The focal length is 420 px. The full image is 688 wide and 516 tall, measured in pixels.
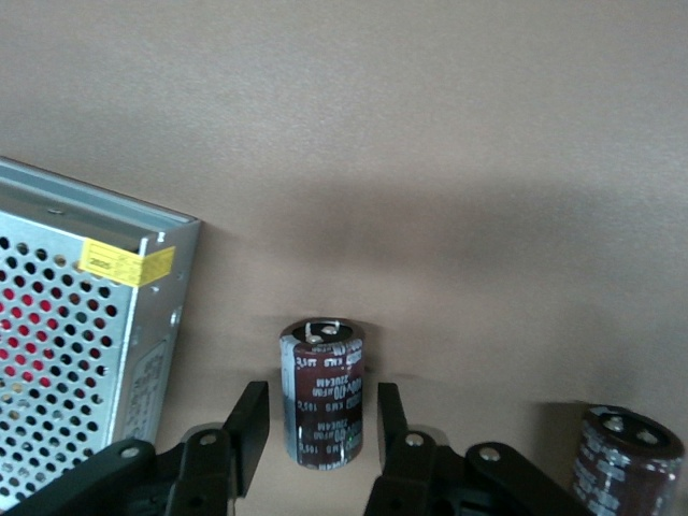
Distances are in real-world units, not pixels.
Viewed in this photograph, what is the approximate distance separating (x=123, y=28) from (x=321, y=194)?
9.0 centimetres

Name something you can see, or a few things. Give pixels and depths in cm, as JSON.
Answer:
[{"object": "upright electrolytic capacitor", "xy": [321, 391], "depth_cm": 13.7}]

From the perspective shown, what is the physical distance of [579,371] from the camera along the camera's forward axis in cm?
15.8

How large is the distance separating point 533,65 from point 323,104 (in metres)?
0.07

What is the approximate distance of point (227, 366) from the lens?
6.70 inches

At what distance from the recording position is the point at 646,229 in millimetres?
144

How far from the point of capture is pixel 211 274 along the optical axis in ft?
0.53

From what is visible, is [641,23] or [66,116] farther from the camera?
[66,116]

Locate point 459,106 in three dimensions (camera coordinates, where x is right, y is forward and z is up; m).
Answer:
(0.038, 0.140, 0.053)

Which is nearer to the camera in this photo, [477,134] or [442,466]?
[442,466]

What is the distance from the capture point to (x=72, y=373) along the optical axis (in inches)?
5.38

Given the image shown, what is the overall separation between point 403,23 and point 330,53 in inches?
1.02

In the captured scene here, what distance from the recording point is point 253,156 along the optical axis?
0.493 feet

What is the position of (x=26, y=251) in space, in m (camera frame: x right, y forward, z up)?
(-0.100, 0.128, 0.004)

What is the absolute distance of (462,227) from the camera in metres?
0.15

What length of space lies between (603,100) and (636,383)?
0.10 meters

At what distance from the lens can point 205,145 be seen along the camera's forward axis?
151 mm
